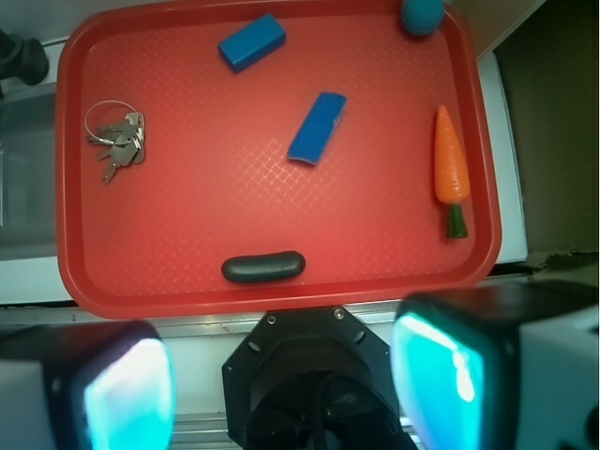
the solid blue block longest visible dimension: 0.07 metres
true width of the blue sponge: 0.03 metres
the toy carrot range from camera: 0.27 metres
the toy carrot at (450,169)–the teal knitted ball at (422,14) distance: 0.15 metres
